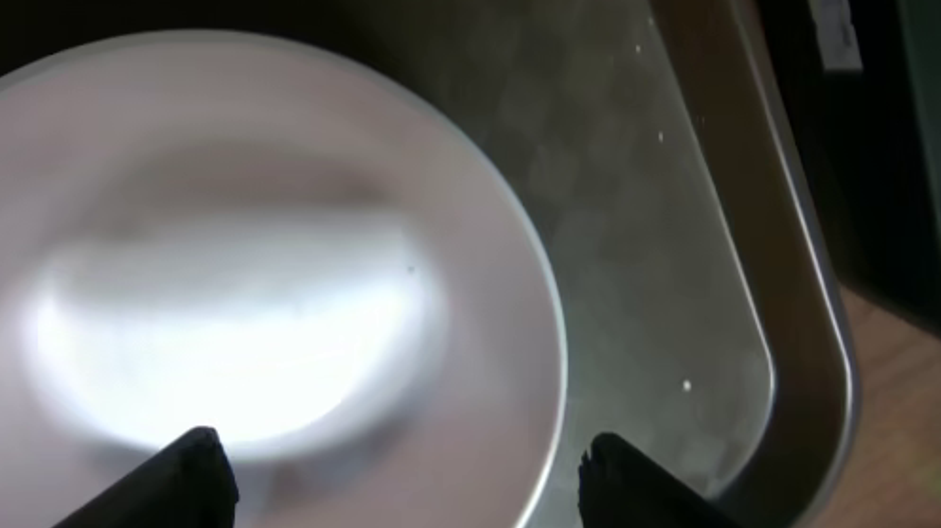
The Euclidean distance from the gripper fingertips to the plate at pixel x=194, y=235 is 7 centimeters.
